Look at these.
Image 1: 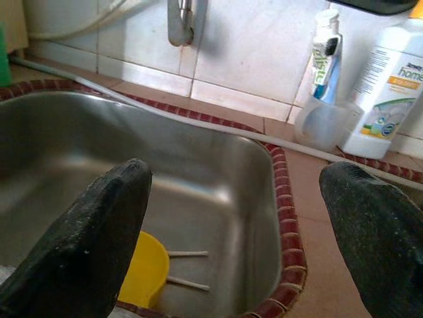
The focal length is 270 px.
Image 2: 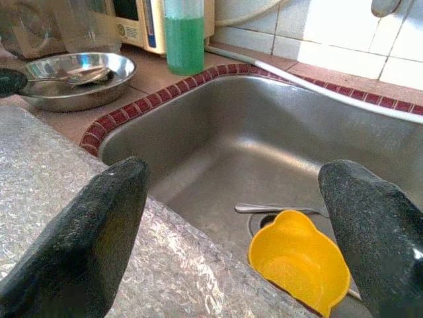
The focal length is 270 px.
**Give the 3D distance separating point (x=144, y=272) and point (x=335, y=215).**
10.7 centimeters

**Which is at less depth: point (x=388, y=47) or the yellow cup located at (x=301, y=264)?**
the yellow cup located at (x=301, y=264)

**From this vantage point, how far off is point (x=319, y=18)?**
43.3 centimeters

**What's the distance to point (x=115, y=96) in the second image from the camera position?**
33.9 centimeters

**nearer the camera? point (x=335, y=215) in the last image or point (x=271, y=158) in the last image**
point (x=335, y=215) in the last image

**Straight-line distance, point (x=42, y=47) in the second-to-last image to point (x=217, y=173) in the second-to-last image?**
41.5 centimeters

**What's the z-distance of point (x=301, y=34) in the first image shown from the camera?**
44.0 centimeters

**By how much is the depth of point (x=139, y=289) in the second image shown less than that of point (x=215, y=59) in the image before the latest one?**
33.9 centimeters

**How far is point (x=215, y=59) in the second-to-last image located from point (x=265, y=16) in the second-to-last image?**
10.7 centimeters

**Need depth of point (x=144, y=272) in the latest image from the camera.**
14.6 centimeters

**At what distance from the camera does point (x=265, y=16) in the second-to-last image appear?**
43.5 centimeters

